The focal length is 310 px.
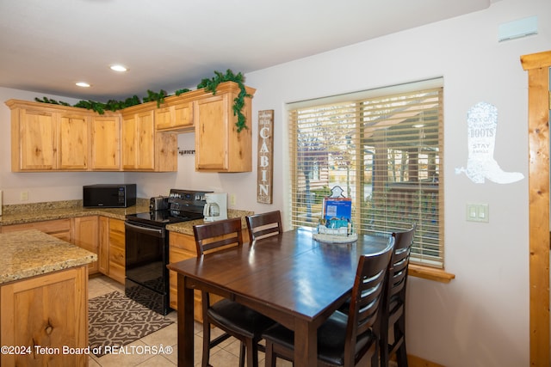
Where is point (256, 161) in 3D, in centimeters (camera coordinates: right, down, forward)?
(-19, -23, 312)

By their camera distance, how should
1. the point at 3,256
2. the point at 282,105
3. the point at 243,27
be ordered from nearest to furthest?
the point at 3,256, the point at 243,27, the point at 282,105

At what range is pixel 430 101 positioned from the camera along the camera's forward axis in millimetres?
2205

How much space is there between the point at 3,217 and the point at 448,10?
4.58 meters

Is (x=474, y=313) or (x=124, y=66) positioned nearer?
(x=474, y=313)

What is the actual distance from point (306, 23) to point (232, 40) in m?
0.60

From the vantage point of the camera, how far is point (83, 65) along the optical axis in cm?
293

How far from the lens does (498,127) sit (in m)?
1.90

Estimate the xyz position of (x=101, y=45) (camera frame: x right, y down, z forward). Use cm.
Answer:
(-139, -110, 246)

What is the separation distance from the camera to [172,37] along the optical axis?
91.2 inches

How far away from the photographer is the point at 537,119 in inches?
70.2

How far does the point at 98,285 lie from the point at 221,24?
3327 millimetres

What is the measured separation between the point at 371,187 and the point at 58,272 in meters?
2.16

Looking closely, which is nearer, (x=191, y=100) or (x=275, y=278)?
(x=275, y=278)

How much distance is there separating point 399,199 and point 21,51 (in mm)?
3328

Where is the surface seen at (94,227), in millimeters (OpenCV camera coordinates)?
(-2270, 550, 3867)

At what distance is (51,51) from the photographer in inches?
101

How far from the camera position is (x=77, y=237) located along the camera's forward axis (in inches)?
146

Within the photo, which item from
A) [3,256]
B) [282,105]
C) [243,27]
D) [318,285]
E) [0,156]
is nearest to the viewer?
[318,285]

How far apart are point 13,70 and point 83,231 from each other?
6.14ft

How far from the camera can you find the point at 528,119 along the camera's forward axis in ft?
5.95

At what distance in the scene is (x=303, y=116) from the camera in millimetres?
2902
